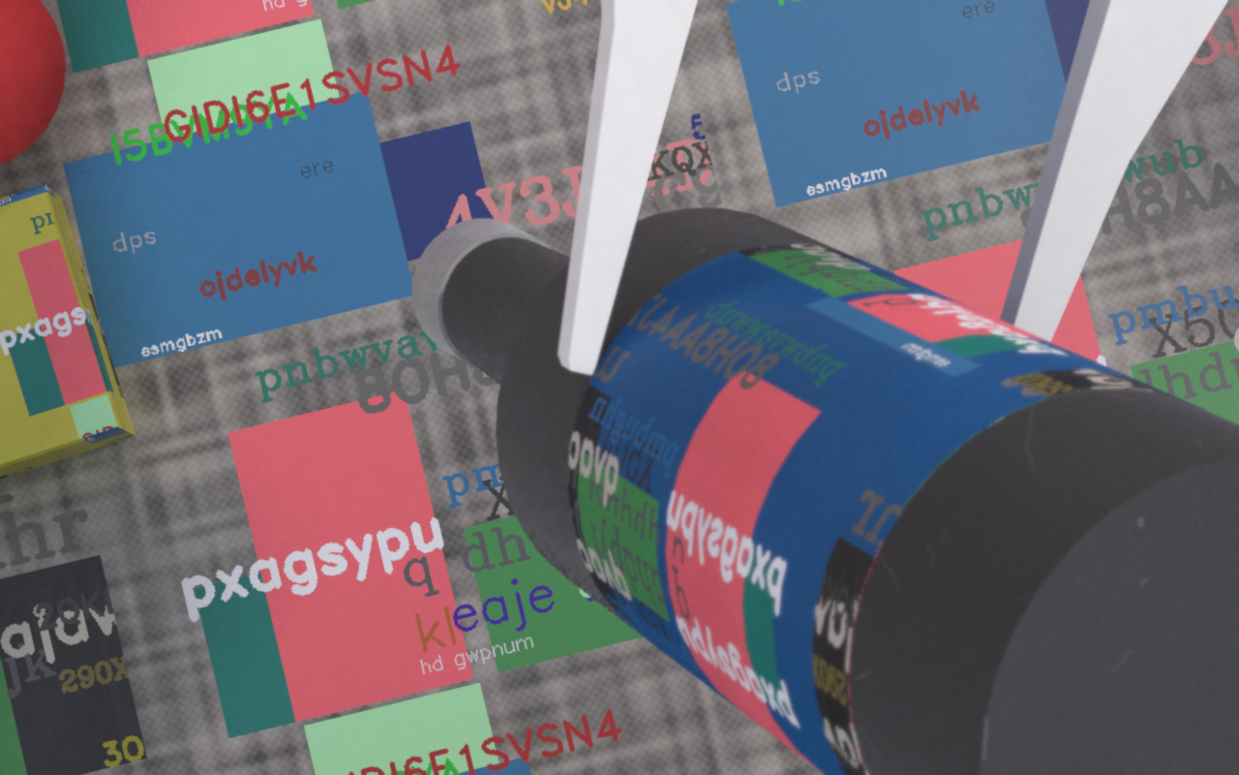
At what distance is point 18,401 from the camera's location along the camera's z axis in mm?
933

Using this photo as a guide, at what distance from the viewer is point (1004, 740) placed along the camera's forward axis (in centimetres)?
45.8

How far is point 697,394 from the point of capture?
1.825 feet

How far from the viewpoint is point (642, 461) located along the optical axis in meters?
0.564

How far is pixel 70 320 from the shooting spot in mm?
935

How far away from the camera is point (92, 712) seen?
956 millimetres

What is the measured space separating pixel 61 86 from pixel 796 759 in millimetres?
270

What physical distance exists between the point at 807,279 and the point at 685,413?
0.110 feet

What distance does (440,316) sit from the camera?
0.722 meters

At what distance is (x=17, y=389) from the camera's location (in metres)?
0.934

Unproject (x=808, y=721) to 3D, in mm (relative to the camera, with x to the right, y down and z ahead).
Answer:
(28, 49, 514)

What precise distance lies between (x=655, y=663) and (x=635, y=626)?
0.366m

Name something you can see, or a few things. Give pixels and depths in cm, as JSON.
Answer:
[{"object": "bottle", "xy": [864, 502], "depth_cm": 50.0}]

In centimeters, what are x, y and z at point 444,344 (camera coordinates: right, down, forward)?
(-3.6, -0.9, 72.8)

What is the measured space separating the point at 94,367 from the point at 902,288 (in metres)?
0.413

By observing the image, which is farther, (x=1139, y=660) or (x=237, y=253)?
(x=237, y=253)

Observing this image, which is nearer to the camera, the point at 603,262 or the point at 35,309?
the point at 603,262

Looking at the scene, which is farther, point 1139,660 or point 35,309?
point 35,309
